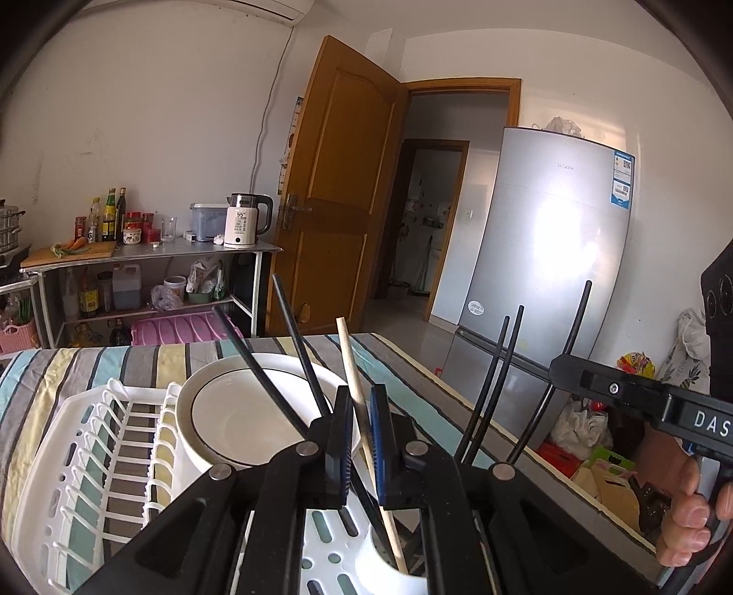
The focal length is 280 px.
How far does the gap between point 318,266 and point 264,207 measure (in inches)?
20.05

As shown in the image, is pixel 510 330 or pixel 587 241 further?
pixel 510 330

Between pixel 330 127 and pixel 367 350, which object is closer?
pixel 367 350

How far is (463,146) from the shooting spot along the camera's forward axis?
233.3 cm

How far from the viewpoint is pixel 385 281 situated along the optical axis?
3.452 m

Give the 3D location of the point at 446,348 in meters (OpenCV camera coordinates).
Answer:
(0.749, 0.258, 2.468)

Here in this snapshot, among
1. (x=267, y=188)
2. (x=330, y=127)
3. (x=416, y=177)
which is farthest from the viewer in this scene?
(x=416, y=177)

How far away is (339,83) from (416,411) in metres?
1.607

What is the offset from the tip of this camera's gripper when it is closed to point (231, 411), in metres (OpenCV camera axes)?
(-0.114, 0.044, 0.087)

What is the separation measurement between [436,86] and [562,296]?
5.205 feet

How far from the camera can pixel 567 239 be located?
26.33 inches

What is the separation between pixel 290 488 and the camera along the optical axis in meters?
0.062

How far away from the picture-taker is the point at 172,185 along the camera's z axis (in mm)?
1074

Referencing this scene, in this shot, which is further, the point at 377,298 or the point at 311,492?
the point at 377,298

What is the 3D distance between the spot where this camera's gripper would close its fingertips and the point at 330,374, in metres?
0.145

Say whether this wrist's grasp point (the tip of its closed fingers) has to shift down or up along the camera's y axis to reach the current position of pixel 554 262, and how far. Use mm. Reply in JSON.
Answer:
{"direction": "up", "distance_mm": 213}

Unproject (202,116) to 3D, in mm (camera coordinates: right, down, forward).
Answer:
(-847, -1076, 1004)

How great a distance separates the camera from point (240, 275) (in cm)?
142.6

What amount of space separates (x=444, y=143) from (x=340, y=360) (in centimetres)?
292.8

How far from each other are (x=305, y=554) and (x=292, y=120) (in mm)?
1921

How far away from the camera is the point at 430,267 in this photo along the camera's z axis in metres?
3.829

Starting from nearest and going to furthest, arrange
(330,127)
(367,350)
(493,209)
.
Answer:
1. (367,350)
2. (493,209)
3. (330,127)

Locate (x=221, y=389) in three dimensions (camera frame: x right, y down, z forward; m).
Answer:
(-0.126, 0.061, 0.222)

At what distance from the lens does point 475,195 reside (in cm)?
241.7

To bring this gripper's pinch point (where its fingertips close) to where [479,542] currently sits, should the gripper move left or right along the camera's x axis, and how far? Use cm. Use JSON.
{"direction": "right", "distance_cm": 2.6}

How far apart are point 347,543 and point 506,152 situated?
1.070 meters

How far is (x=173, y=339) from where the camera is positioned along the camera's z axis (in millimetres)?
1051
